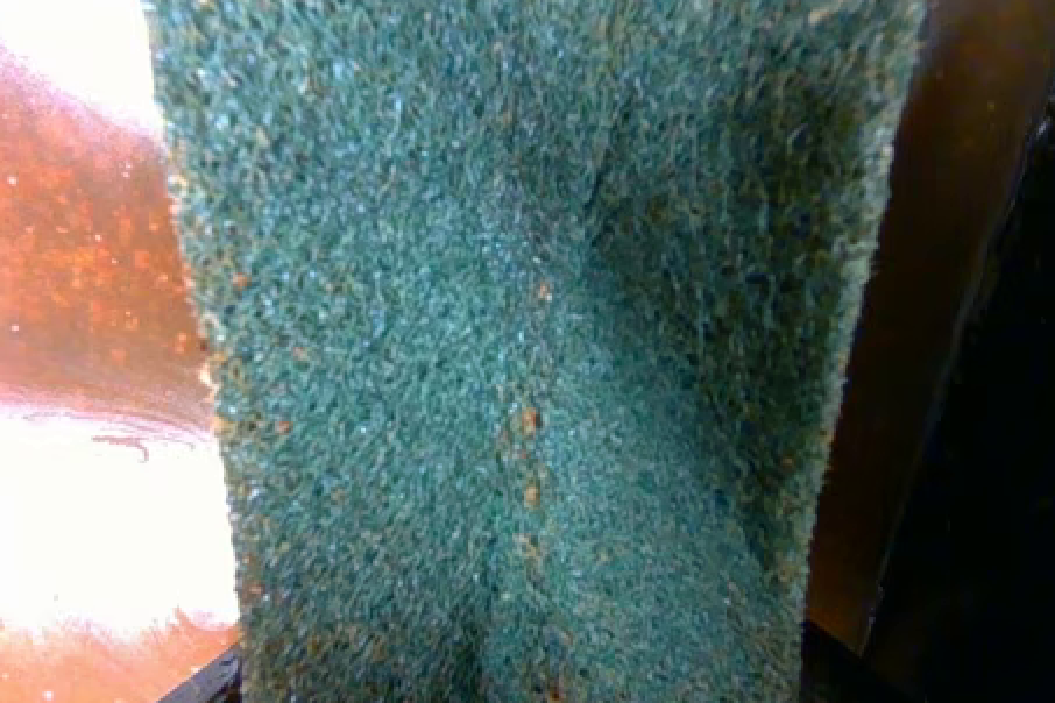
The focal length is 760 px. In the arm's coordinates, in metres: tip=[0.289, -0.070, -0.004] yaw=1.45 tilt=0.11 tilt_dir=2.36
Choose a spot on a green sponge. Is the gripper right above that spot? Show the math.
Green sponge: pixel (541, 345)
Spot straight below the gripper: (535, 662)
Offset right in the picture ≈ 0.001 m
Offset up in the picture ≈ 0.043 m
Picture right, in the arm's axes = (cos(yaw), sin(yaw)) = (cos(1.45), sin(1.45)) = (0.121, 0.993)
Picture up, in the arm's axes = (-sin(yaw), cos(yaw)) = (-0.993, 0.121)
Move = offset right × picture right + offset up × picture up = 0.001 × (0.121, 0.993) + 0.043 × (-0.993, 0.121) = (-0.043, 0.006) m
Target = tip + move = (0.289, -0.070) + (-0.043, 0.006) = (0.246, -0.064) m
Length of the move = √((-0.043)² + 0.006²) = 0.043 m
Lined up (within 0.02 m)? 0.043 ≥ 0.02, so no
